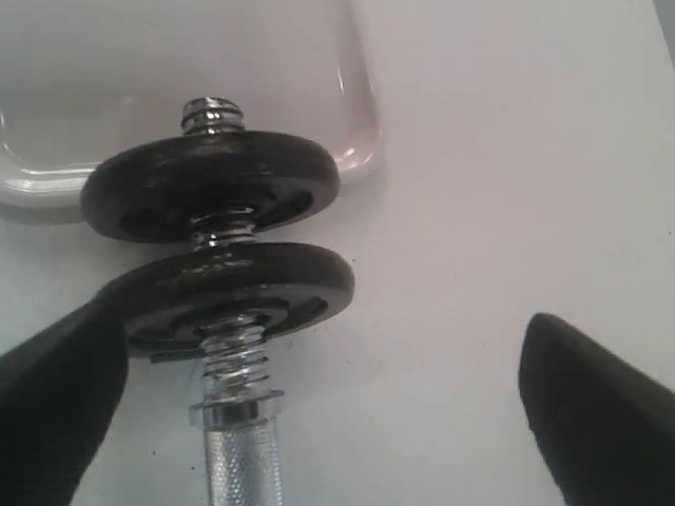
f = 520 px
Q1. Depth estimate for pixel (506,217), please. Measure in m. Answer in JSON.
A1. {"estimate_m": 0.320}

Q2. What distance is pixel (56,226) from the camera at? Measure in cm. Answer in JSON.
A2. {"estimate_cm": 23.1}

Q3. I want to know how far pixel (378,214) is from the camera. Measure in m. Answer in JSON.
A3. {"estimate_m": 0.290}

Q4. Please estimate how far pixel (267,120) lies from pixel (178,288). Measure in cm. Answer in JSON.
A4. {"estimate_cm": 15.0}

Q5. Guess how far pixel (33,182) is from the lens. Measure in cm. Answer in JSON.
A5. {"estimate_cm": 23.1}

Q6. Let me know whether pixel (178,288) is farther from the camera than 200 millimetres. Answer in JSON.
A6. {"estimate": false}

